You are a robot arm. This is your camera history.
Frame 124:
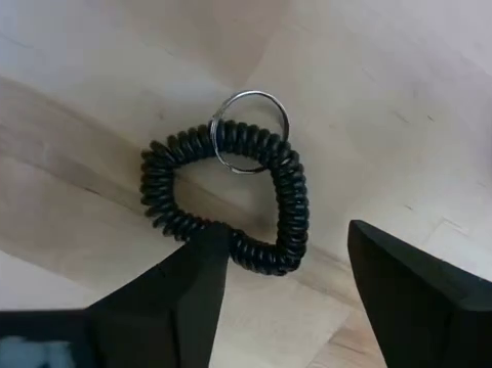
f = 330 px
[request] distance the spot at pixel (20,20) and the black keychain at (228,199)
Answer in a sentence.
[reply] The straight-line distance between the spot at pixel (20,20) and the black keychain at (228,199) is 7.8 cm.
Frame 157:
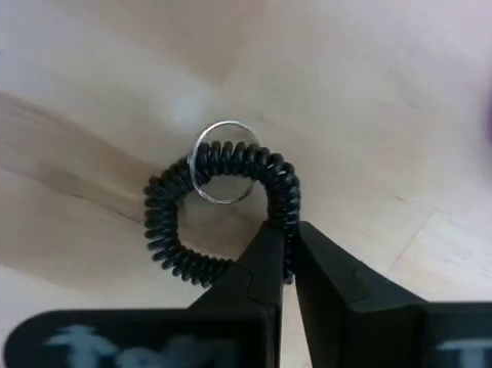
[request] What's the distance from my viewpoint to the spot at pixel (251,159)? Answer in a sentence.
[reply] Measured from the camera, the spot at pixel (251,159) is 10.3 cm away.
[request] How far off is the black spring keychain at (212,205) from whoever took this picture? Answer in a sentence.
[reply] From the look of it, the black spring keychain at (212,205) is 11.5 cm from the camera.
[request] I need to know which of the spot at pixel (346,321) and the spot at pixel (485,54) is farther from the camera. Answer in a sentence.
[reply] Between the spot at pixel (346,321) and the spot at pixel (485,54), the greater distance from the camera belongs to the spot at pixel (485,54).
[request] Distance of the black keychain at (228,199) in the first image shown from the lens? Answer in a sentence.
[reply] Relative to the camera, the black keychain at (228,199) in the first image shown sits at a depth of 11.2 cm.
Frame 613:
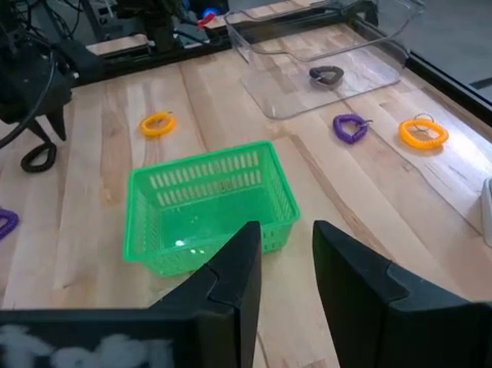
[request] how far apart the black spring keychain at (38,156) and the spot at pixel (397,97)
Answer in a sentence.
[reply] Between the black spring keychain at (38,156) and the spot at pixel (397,97), the distance is 52.3 cm.
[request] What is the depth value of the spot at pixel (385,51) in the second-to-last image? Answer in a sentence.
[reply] From where the picture was taken, the spot at pixel (385,51) in the second-to-last image is about 10.0 cm away.
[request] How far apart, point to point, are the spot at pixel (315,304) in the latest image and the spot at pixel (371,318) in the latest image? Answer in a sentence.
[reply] Going straight from the spot at pixel (315,304) in the latest image to the spot at pixel (371,318) in the latest image covers 23.7 cm.
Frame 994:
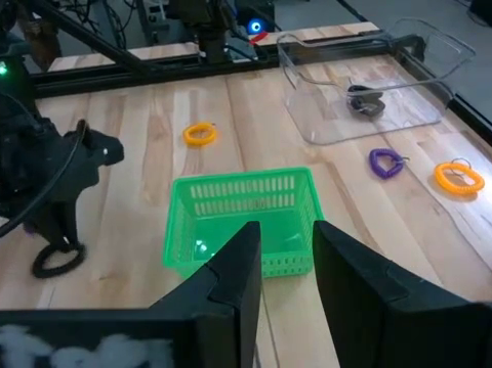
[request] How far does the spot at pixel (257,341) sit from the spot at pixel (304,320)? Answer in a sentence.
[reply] The distance of the spot at pixel (304,320) from the spot at pixel (257,341) is about 4.7 cm.
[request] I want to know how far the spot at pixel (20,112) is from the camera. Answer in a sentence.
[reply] The spot at pixel (20,112) appears at a camera distance of 30.1 cm.
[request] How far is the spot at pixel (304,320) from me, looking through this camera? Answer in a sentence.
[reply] Along the camera's viewing axis, the spot at pixel (304,320) is 30.6 cm out.
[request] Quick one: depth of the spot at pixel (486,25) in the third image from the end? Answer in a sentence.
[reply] The spot at pixel (486,25) in the third image from the end has a depth from the camera of 9.6 cm.
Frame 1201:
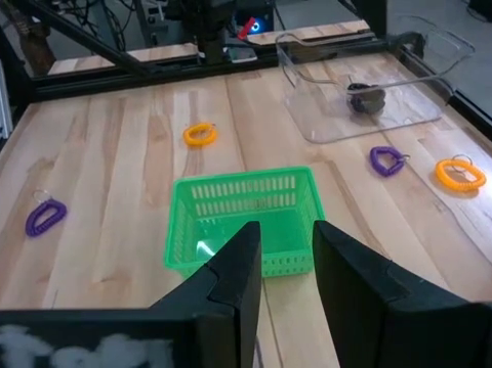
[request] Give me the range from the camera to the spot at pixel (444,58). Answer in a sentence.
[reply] The spot at pixel (444,58) is at a depth of 51.4 cm.
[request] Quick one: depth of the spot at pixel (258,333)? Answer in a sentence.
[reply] The camera is separated from the spot at pixel (258,333) by 30.2 cm.
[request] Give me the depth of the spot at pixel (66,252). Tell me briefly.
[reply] The depth of the spot at pixel (66,252) is 38.7 cm.
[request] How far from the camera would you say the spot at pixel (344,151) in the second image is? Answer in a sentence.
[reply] The photo places the spot at pixel (344,151) in the second image at a depth of 11.0 cm.
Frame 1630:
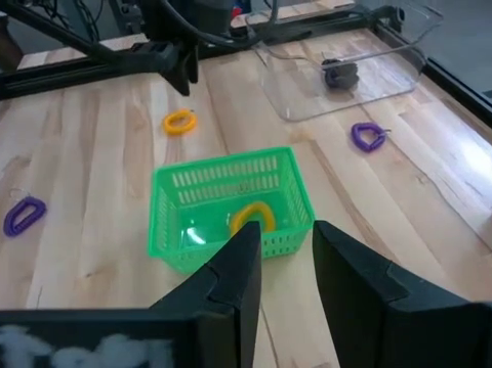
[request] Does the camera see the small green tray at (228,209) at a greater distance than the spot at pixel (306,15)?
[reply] no
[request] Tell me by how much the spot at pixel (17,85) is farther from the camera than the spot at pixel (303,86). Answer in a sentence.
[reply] Taking the spot at pixel (303,86) as the reference, the spot at pixel (17,85) is farther away by 17.1 cm.
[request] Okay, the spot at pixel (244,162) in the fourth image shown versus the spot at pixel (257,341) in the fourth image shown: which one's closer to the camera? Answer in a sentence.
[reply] Of the spot at pixel (244,162) in the fourth image shown and the spot at pixel (257,341) in the fourth image shown, the one in front from the camera's view is the spot at pixel (257,341) in the fourth image shown.
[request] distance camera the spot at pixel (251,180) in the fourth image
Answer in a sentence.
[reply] The camera sees the spot at pixel (251,180) in the fourth image at a depth of 37.4 cm.
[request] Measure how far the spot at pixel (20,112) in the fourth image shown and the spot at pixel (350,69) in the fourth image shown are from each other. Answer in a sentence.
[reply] Taking depth into account, the spot at pixel (20,112) in the fourth image shown and the spot at pixel (350,69) in the fourth image shown are 56.1 cm apart.
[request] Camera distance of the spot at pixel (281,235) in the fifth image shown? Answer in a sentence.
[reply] The distance between the camera and the spot at pixel (281,235) in the fifth image shown comes out to 37.4 cm.
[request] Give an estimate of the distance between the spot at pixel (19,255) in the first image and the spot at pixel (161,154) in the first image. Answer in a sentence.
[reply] The direct distance between the spot at pixel (19,255) in the first image and the spot at pixel (161,154) in the first image works out to 6.5 cm.
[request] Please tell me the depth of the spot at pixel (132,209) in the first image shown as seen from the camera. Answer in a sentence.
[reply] From the look of it, the spot at pixel (132,209) in the first image shown is 11.3 cm from the camera.
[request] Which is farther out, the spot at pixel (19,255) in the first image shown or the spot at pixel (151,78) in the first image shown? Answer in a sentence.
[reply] For the spot at pixel (19,255) in the first image shown versus the spot at pixel (151,78) in the first image shown, the deeper object is the spot at pixel (19,255) in the first image shown.
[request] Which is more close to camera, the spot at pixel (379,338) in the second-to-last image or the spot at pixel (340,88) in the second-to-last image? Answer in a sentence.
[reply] Comparing how far the spot at pixel (379,338) in the second-to-last image and the spot at pixel (340,88) in the second-to-last image are from the camera, the nearer is the spot at pixel (379,338) in the second-to-last image.
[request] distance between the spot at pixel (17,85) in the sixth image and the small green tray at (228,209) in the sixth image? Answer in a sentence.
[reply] The spot at pixel (17,85) in the sixth image and the small green tray at (228,209) in the sixth image are 50.9 cm apart.
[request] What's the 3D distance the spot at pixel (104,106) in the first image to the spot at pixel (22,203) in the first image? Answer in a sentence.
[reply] As the crow flies, the spot at pixel (104,106) in the first image to the spot at pixel (22,203) in the first image is 4.5 cm.
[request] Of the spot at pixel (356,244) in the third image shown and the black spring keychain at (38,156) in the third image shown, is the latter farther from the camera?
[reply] yes
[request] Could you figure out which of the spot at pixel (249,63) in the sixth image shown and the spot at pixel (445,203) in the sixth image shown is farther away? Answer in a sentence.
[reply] Of the two, the spot at pixel (249,63) in the sixth image shown and the spot at pixel (445,203) in the sixth image shown, the farther is the spot at pixel (249,63) in the sixth image shown.
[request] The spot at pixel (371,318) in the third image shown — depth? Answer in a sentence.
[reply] Seen from the camera, the spot at pixel (371,318) in the third image shown lies at a depth of 6.5 cm.
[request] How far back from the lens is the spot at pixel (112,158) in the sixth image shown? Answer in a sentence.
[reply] From the look of it, the spot at pixel (112,158) in the sixth image shown is 47.7 cm from the camera.
